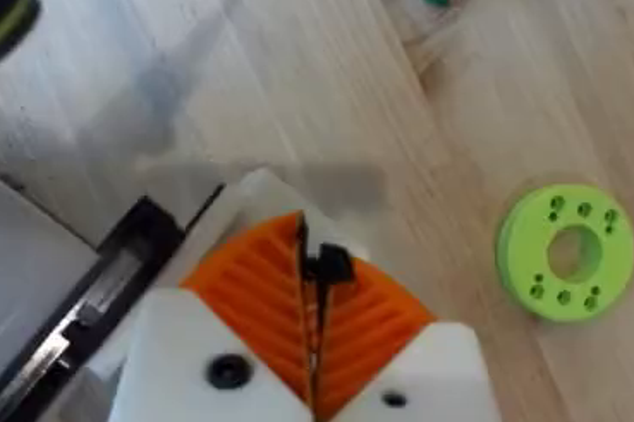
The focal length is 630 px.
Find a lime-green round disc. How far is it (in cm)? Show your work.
Pixel: (560, 208)
Edge pixels: (566, 186), (566, 321)
Apparent size = 321 - 186 = 135 px
Real size ≈ 8.6 cm
Depth = focal length · real size / apparent size = 630 · 8.6 / 135 = 40.1 cm
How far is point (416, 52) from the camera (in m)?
0.40
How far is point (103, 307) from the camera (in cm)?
18.8
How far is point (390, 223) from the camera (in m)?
0.40
